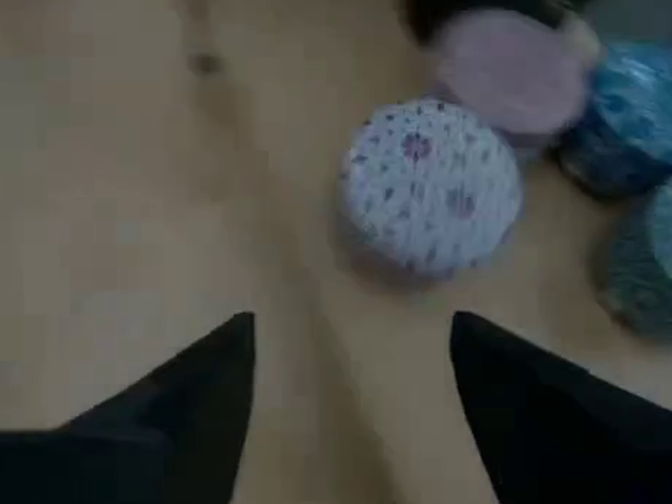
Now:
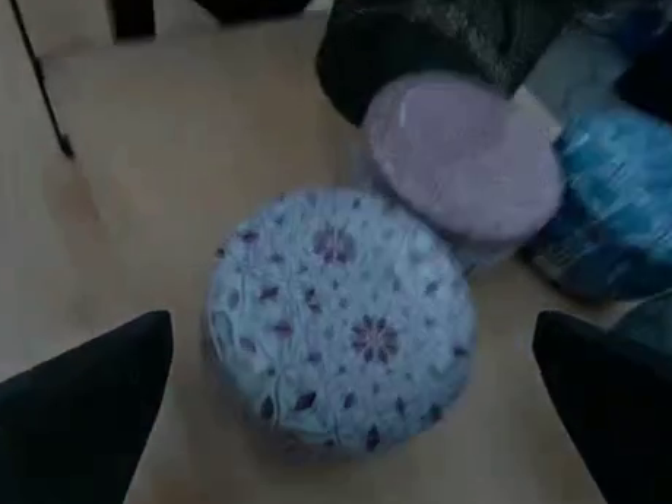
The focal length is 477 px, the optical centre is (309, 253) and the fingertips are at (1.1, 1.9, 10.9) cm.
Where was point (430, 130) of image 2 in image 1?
[487, 57]
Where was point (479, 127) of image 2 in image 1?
[524, 55]
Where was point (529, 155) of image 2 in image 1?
[561, 76]
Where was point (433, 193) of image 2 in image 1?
[486, 103]
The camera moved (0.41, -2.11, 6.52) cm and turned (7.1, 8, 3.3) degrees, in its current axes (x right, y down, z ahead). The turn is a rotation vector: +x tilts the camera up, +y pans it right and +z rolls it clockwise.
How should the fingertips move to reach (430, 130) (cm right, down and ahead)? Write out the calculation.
In image 1: (487, 57)
Lens distortion: small, but the shift is too small to rely on once the turn is undone
Depth: about 13.9 cm
Right of the camera = (x - centre x) * depth / focal length = (430 - 309) * 13.9 / 477 = 3.5 cm
Down from the camera = (y - centre y) * depth / focal length = (130 - 253) * 13.9 / 477 = -3.6 cm
From the fingertips = (right, down, depth) - fingertips = (3.5, -3.6, 13.9) - (1.1, 1.9, 10.9) = (2.4, -5.5, 3.0) cm
Between the fingers? no
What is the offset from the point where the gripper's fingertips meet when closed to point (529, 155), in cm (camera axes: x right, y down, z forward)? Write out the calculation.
In image 1: (561, 76)
Lens distortion: small
With the camera's turn undone = (561, 76) rotated by (-7.1, -8, -3.3) degrees = (466, 138)
Shift in x = 466 - 529 = -63 px
Pixels from centre = 466 - 309 = 157 px
Depth = (focal length * move right - pixels from centre * move ahead) / shift = (477 * 0.41 - 157 * 6.52) / (-63) = (195.57 - 1023.64) / (-63) = -828.07 / (-63) = 13.1 cm
Right of the camera = (x - centre x) * depth / focal length = (529 - 309) * 13.1 / 477 = 6.0 cm
Down from the camera = (y - centre y) * depth / focal length = (155 - 253) * 13.1 / 477 = -2.7 cm
From the fingertips = (right, down, depth) - fingertips = (6.0, -2.7, 13.1) - (1.1, 1.9, 10.9) = (4.9, -4.6, 2.2) cm
Between the fingers? no
